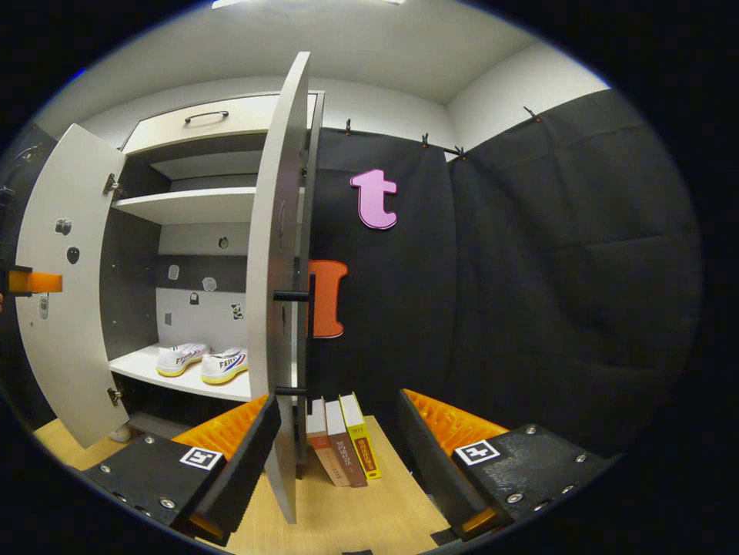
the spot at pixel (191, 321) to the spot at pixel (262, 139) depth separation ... 6.1 in
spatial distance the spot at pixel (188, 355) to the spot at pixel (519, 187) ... 46.2 in
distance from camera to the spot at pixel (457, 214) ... 37.5 in
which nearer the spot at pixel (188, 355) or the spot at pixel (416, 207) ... The spot at pixel (188, 355)
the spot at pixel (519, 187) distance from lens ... 27.0 in
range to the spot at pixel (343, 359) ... 30.6 in
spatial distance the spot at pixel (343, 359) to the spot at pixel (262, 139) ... 31.0 in
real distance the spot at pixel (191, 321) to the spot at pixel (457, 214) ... 43.4 in
